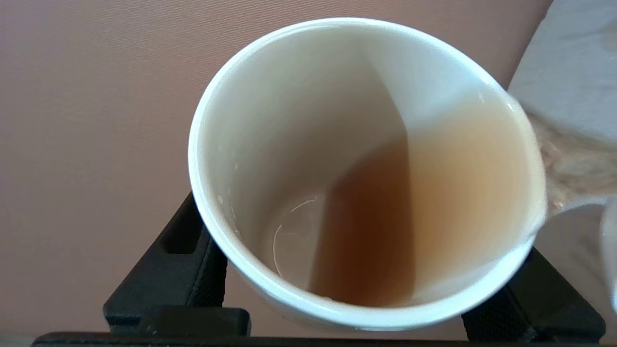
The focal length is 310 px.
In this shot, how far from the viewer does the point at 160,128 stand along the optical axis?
0.296 metres

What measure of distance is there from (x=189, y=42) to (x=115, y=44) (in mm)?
62

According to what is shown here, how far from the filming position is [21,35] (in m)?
0.257

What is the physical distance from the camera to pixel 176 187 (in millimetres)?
323

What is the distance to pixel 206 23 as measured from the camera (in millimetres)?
268

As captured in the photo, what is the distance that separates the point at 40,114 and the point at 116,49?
0.094 metres

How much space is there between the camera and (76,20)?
25.7 centimetres

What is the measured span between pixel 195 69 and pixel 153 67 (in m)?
0.037

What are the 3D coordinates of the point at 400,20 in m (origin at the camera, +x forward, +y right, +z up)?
(0.288, 0.085, 0.146)

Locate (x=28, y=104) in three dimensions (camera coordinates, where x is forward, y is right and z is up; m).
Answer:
(0.276, -0.250, 0.066)

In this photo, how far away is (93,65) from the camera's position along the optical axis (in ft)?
0.886

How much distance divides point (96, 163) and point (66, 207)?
64 mm

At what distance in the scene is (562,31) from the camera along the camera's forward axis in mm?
262

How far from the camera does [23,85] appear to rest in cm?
27.0

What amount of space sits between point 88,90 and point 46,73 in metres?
0.034

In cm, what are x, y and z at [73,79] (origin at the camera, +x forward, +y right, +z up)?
(27.2, -20.8, 8.7)

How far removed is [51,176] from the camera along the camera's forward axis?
0.301 meters

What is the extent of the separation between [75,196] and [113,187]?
4.0cm
